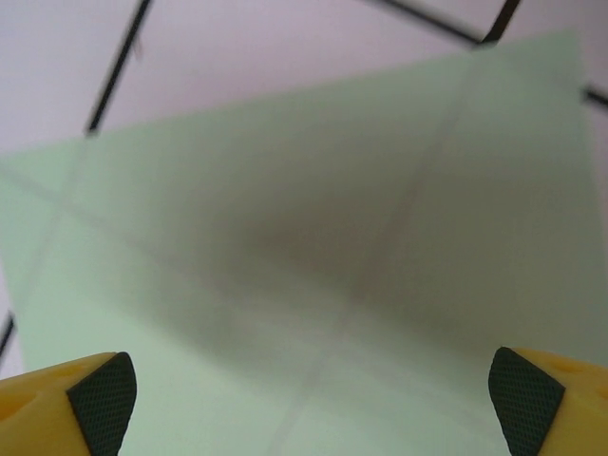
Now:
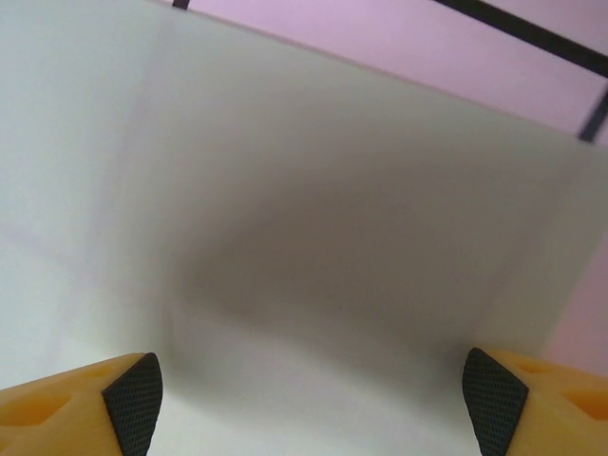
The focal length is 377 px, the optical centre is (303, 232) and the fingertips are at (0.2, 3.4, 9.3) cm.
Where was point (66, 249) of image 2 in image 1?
[54, 186]
